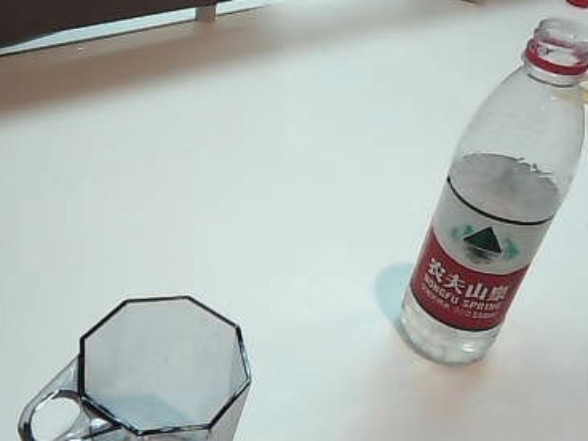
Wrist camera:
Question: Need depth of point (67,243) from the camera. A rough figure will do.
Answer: That's 52 centimeters.

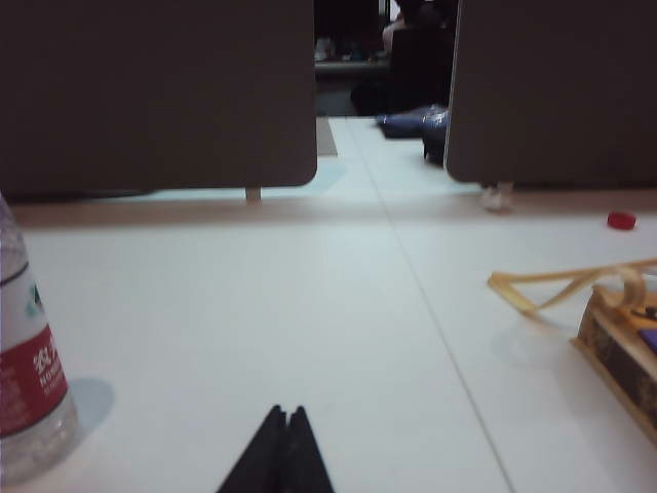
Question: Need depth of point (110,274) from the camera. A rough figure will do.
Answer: That's 51 centimeters.

